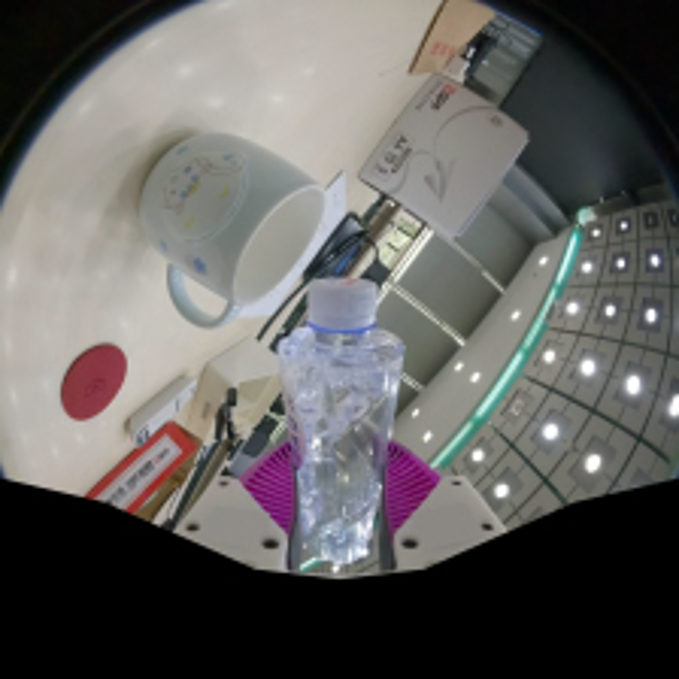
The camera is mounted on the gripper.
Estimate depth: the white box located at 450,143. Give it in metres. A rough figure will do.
0.3 metres

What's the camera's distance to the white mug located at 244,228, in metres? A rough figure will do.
0.1 metres

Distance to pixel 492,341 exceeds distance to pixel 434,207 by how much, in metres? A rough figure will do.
3.6 metres

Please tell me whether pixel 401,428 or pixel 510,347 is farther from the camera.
Pixel 401,428

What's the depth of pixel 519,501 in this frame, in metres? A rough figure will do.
1.5 metres

